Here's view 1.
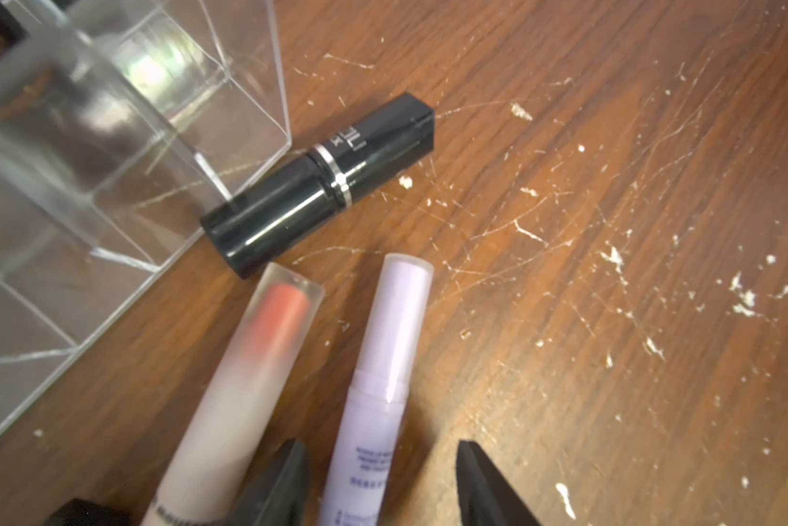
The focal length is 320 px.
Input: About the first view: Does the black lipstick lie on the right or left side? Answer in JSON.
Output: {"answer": "left"}
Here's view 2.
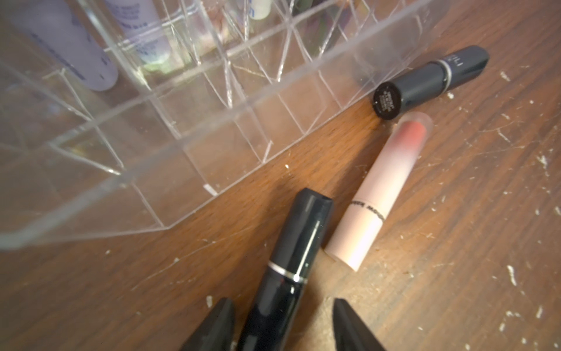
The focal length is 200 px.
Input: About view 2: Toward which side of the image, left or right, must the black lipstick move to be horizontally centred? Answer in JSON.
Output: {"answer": "left"}
